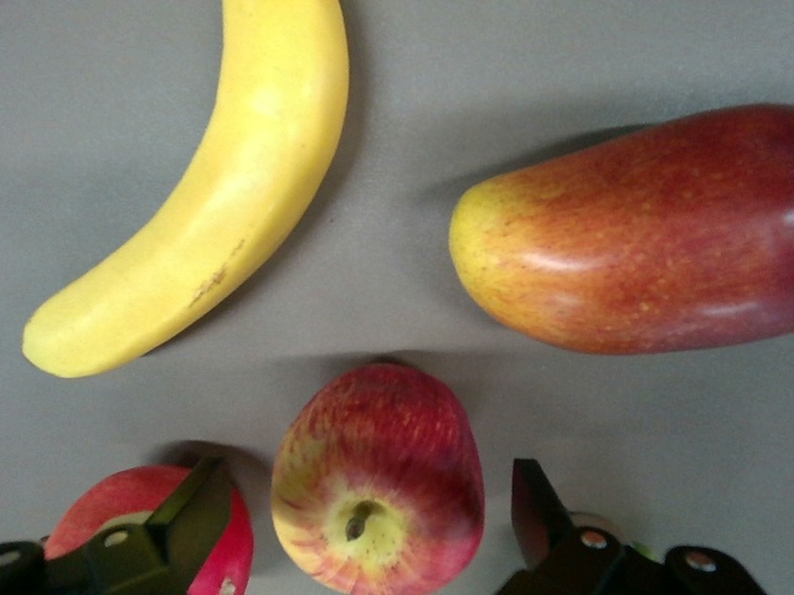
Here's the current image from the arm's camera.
Scanning the photo from left to right, which object comes up first: the banana at (x=257, y=167) or the apple at (x=379, y=501)?
the banana
If the banana at (x=257, y=167) and the apple at (x=379, y=501) are sorted by x with reverse=True, which ends up last, the banana at (x=257, y=167) or the apple at (x=379, y=501)?
the banana
